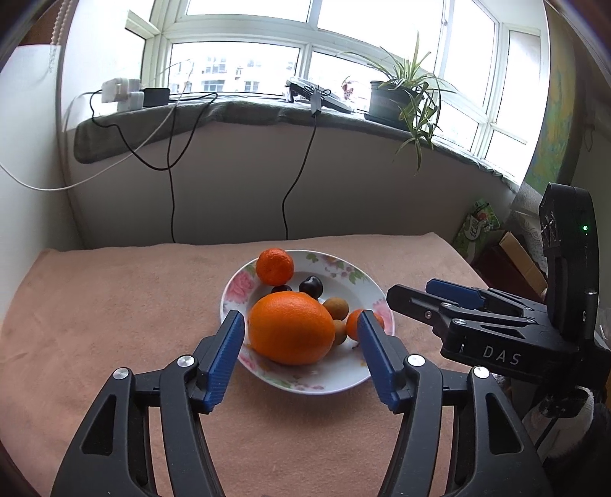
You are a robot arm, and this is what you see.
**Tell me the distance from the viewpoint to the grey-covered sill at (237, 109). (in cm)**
Its depth is about 34.5 cm.

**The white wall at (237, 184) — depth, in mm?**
About 422 mm.

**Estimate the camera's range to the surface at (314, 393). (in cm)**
It's 16.1 cm away.

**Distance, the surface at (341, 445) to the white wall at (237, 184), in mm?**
Roughly 431 mm.

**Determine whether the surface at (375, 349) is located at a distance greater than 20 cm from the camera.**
No

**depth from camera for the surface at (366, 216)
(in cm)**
The depth is 57.1 cm.

